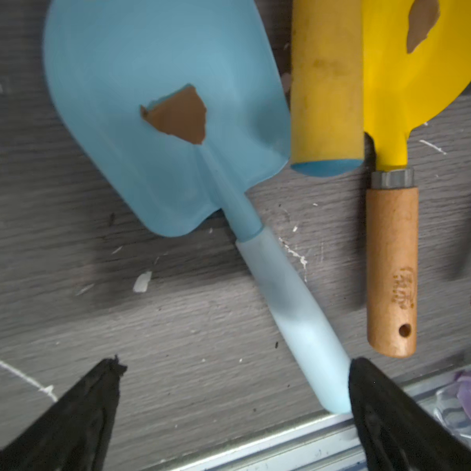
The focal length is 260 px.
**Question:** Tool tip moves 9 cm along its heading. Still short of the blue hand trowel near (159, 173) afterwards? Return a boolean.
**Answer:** false

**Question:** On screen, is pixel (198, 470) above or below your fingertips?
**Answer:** below

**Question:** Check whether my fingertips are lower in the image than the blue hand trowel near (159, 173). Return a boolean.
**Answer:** true

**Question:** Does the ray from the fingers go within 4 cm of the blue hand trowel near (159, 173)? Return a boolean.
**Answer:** false

